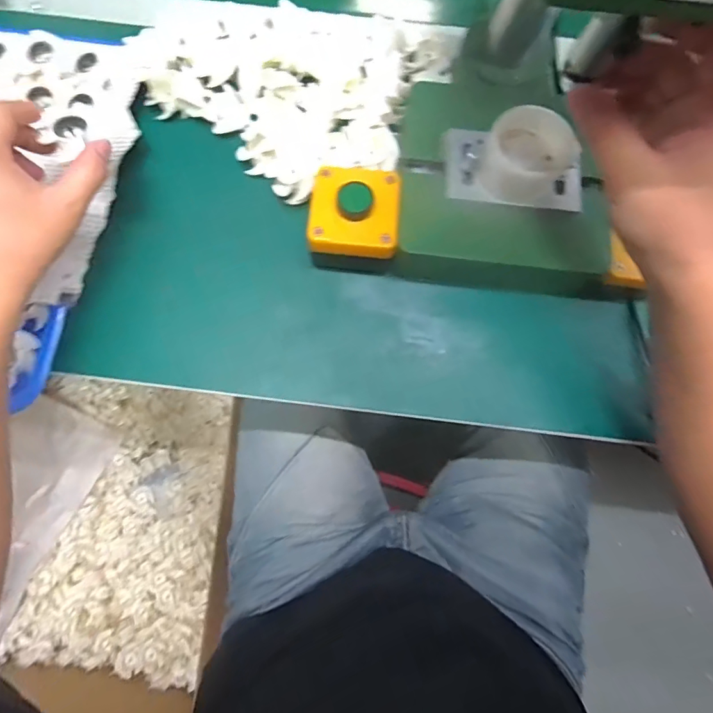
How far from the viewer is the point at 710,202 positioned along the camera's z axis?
0.231 meters

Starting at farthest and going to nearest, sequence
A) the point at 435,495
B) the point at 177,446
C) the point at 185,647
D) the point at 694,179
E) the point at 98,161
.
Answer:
the point at 177,446 > the point at 185,647 > the point at 435,495 > the point at 98,161 > the point at 694,179

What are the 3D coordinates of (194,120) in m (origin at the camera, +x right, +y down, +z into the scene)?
(-0.150, -0.218, 0.395)

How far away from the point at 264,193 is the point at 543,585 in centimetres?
47.4

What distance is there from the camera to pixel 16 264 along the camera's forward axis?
265mm

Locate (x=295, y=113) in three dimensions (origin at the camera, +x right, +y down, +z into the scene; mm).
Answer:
(-56, -219, 387)

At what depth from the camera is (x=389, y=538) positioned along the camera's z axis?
20.66 inches

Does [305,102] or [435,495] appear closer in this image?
[305,102]

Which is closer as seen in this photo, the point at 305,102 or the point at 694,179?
the point at 694,179

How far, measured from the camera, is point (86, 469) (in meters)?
0.878

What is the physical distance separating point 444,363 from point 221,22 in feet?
1.289

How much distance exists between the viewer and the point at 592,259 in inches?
13.45

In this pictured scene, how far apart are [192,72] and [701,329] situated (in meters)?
0.432

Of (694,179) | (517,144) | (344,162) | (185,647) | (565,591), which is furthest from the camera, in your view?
(185,647)

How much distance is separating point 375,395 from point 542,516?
26.7 cm

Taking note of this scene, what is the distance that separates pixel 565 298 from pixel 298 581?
14.61 inches

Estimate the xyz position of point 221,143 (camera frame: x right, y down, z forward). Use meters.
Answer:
(-0.124, -0.195, 0.396)

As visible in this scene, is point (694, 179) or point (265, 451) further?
point (265, 451)

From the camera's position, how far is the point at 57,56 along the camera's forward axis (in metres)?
0.371

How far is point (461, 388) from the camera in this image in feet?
1.290

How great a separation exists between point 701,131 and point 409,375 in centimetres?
24.8

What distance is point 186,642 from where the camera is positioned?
81.6cm

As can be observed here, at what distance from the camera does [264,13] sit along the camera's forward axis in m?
0.411
